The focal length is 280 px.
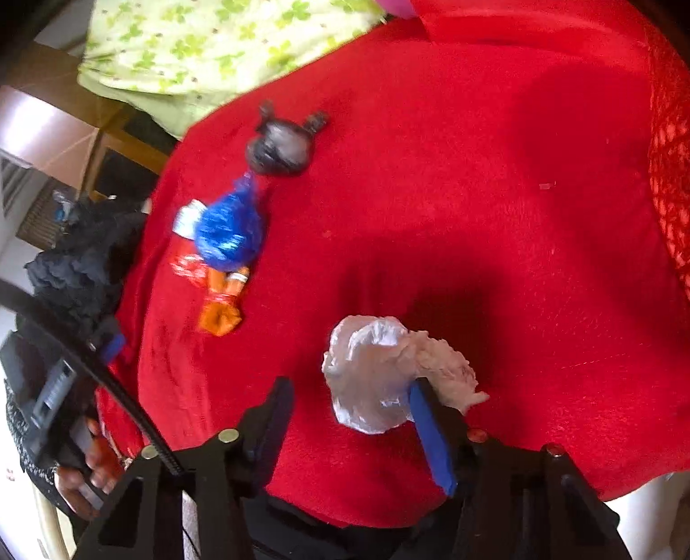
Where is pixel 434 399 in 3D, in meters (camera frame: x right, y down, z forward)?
(0.032, 0.042, 0.089)

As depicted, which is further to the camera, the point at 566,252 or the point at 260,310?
the point at 260,310

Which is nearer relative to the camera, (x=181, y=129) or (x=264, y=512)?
(x=264, y=512)

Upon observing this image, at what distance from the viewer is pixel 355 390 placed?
0.365ft

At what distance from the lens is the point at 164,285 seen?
44.9 centimetres

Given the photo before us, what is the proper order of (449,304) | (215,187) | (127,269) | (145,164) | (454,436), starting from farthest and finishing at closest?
(145,164)
(127,269)
(215,187)
(449,304)
(454,436)

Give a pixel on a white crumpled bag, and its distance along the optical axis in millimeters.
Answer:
[381,375], 109 millimeters

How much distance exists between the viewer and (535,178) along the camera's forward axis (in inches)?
4.61

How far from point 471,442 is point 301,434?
0.362 feet

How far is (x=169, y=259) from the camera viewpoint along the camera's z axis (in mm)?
491

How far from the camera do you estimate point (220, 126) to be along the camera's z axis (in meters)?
0.541

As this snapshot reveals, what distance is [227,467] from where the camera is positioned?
0.059 metres

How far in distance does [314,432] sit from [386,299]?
8.6 centimetres

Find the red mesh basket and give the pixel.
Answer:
(674,181)

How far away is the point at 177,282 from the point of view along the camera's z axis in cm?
39.5

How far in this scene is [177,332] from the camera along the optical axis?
32.5cm

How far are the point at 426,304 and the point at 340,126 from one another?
209mm

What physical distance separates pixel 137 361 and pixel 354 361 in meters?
0.621

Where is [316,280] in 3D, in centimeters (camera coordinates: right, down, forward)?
(-1.9, 0.0, 18.2)
